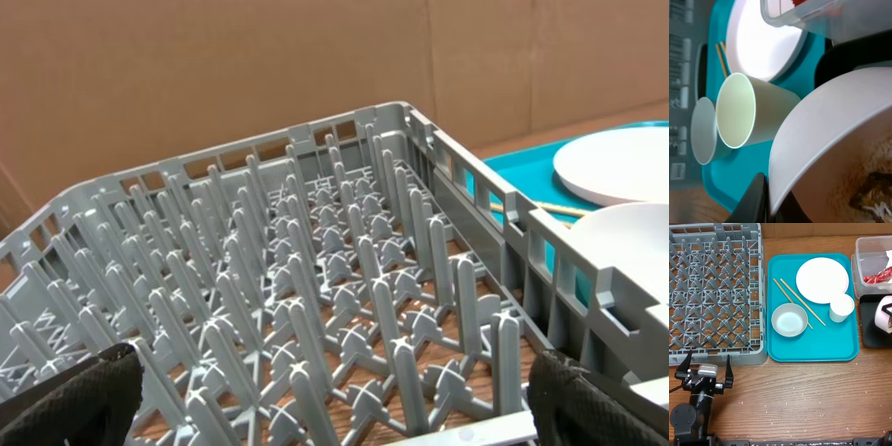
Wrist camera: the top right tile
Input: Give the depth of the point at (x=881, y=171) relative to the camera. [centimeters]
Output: 13.7 cm
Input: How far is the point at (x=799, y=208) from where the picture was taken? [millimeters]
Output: 63 mm
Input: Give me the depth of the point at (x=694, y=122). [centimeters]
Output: 39.2 cm
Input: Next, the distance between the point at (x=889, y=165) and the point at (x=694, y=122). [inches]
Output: 13.9 in
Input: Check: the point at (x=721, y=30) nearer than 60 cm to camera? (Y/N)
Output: Y
